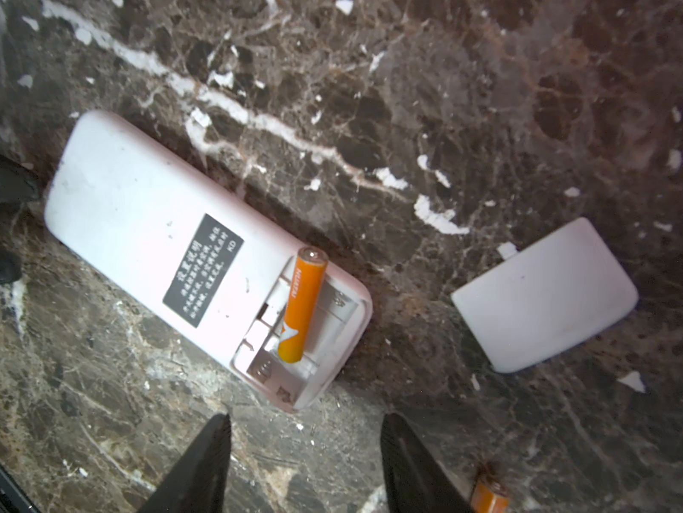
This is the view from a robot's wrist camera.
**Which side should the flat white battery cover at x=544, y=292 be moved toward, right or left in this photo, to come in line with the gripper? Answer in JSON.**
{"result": "left"}

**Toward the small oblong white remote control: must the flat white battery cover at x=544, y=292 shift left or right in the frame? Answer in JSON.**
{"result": "left"}

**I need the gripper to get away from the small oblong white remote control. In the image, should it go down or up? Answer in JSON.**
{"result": "down"}

